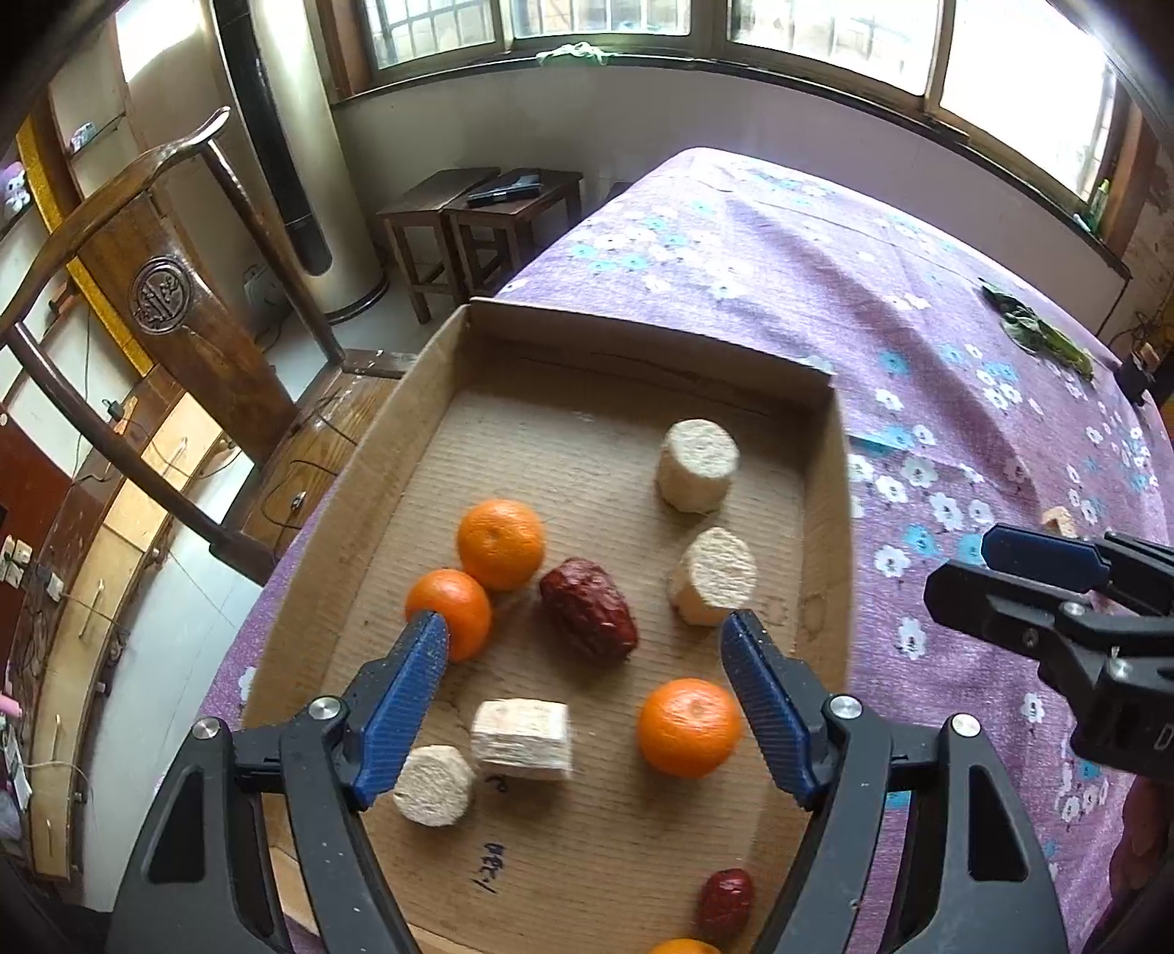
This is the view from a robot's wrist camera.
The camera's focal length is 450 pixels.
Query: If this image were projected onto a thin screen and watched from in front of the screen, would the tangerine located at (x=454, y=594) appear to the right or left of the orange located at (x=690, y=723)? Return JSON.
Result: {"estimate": "left"}
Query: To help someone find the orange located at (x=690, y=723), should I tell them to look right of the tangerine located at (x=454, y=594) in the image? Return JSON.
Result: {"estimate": "yes"}
